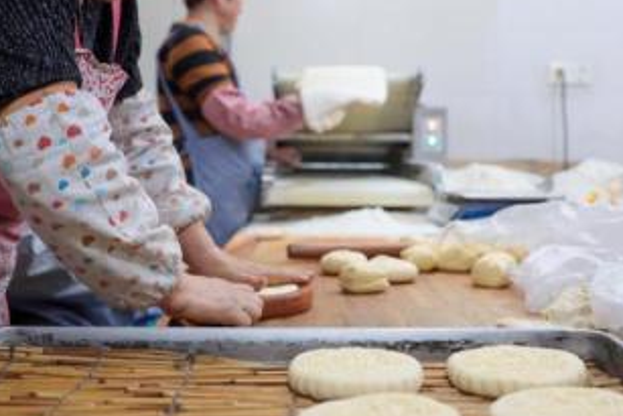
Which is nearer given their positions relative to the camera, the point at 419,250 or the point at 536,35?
the point at 419,250

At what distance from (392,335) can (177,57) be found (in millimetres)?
1818

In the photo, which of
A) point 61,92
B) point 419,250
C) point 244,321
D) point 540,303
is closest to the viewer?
point 61,92

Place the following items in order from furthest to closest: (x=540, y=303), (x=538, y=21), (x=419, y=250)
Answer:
(x=538, y=21) > (x=419, y=250) > (x=540, y=303)

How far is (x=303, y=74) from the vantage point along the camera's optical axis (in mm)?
3097

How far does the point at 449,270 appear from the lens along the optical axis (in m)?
1.91

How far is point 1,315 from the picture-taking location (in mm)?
1356

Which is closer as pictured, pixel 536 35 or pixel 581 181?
pixel 581 181

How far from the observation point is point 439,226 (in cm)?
259

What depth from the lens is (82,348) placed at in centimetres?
111

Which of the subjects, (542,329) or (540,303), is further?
(540,303)

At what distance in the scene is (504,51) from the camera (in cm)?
425

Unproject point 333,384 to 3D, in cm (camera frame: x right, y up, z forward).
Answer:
(2, -19, 97)

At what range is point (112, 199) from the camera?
3.38ft

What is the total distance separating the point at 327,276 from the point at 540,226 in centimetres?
48

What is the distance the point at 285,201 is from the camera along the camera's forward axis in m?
2.90

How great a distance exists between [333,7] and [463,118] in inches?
33.3

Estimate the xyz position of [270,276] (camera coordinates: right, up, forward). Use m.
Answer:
(-0.08, -0.13, 1.60)

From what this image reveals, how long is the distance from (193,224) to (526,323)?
65cm

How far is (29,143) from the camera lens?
0.97 metres

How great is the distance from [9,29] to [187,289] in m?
0.43

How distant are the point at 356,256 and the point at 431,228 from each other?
2.62 ft

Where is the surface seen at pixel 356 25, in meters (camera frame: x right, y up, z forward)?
(0.22, 0.90, 4.25)
